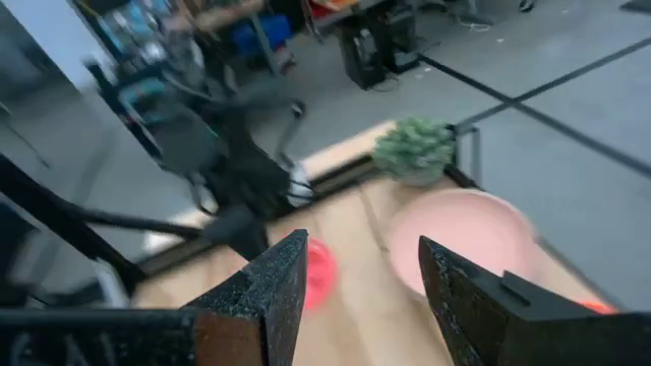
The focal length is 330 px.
Compared with the spot at pixel column 436, row 218, the spot at pixel column 321, row 54 is farther from the lens by 347 centimeters.
Compared with the spot at pixel column 296, row 223, the spot at pixel column 25, row 103 is farther from the lens by 368 centimeters.
Compared with the spot at pixel column 215, row 140, the spot at pixel column 315, row 150 is farther from the lens by 213 centimeters.
Between the spot at pixel column 25, row 103 and the spot at pixel column 315, row 150, the distance is 451 centimeters.
